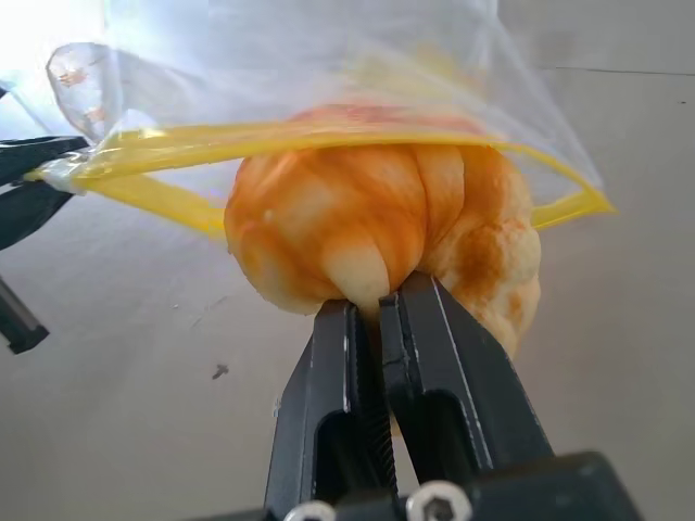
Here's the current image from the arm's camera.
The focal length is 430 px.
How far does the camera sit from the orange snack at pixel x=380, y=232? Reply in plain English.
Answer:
The camera depth at the orange snack at pixel x=380, y=232 is 0.082 metres.
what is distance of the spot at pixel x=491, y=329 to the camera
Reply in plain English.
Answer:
From the lens, the spot at pixel x=491, y=329 is about 0.099 metres away.
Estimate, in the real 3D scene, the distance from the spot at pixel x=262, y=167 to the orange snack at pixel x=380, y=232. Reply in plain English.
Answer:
The direct distance between the spot at pixel x=262, y=167 and the orange snack at pixel x=380, y=232 works out to 0.030 metres.
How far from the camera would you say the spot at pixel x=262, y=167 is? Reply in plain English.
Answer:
The camera sees the spot at pixel x=262, y=167 at a depth of 0.092 metres.
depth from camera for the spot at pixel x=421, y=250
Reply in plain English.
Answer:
By my estimate, the spot at pixel x=421, y=250 is 0.091 metres from the camera.
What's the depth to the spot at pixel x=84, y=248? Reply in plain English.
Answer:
From where the picture was taken, the spot at pixel x=84, y=248 is about 0.298 metres away.
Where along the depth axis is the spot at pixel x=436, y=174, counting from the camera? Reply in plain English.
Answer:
From the viewpoint of this photo, the spot at pixel x=436, y=174 is 0.094 metres away.
